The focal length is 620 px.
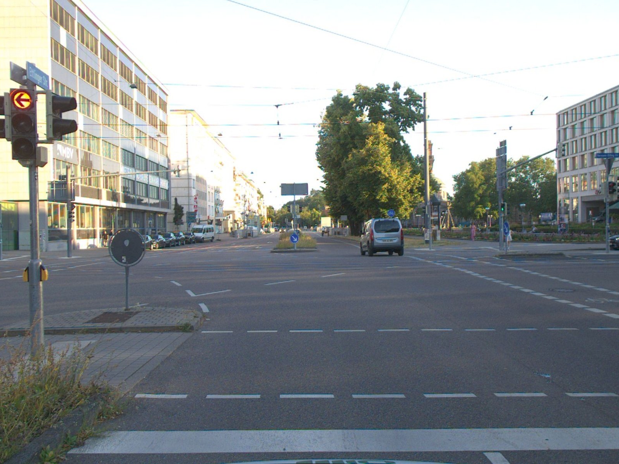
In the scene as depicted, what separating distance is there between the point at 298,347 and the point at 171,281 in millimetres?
10696

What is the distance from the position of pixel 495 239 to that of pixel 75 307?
44.1 m

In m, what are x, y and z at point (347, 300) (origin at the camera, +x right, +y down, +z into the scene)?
(0.85, 1.44, 13.83)

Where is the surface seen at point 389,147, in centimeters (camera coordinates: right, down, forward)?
(810, -822, 6356)

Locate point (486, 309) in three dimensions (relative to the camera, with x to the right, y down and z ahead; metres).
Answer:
(3.46, 1.45, 12.23)

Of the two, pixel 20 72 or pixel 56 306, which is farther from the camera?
pixel 56 306

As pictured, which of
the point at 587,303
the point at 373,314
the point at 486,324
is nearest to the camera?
the point at 486,324

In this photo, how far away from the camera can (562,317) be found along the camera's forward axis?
36.6ft

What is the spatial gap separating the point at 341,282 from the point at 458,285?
10.8 ft

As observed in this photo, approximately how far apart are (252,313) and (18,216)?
47.2m

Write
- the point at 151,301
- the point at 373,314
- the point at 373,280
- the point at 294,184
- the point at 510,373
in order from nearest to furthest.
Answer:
the point at 510,373 → the point at 373,314 → the point at 151,301 → the point at 373,280 → the point at 294,184

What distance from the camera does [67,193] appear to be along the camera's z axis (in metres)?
45.7

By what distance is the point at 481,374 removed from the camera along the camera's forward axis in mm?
6834

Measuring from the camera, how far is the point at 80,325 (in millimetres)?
9902

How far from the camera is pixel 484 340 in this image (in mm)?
8978

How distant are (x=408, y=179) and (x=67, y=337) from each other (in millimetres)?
52800

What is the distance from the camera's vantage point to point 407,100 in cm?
6761

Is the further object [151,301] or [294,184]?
[294,184]

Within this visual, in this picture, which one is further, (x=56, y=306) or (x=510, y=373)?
(x=56, y=306)

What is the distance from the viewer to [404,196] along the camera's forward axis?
59929 mm

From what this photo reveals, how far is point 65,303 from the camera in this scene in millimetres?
14118

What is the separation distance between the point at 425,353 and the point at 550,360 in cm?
150

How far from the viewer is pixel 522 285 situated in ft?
54.3
